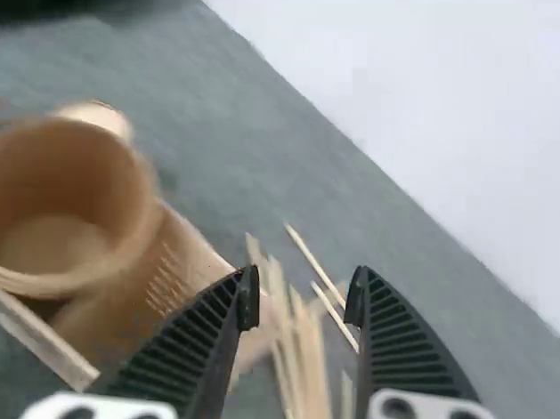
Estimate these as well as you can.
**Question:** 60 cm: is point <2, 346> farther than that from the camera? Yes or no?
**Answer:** No.

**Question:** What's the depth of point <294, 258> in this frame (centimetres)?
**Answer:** Depth: 41.6 cm.

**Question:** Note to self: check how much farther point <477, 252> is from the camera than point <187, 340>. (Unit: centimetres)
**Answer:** Point <477, 252> is 41.7 cm farther back.

